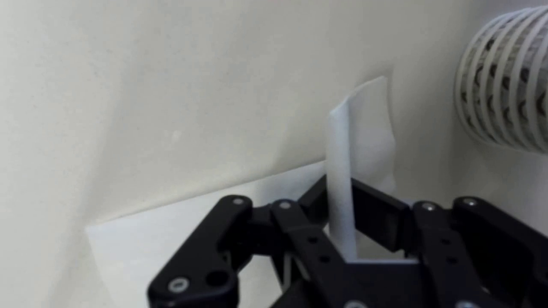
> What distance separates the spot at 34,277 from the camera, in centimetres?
16.5cm
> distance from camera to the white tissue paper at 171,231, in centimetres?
17.9cm
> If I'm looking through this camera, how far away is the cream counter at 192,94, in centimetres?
16.6cm
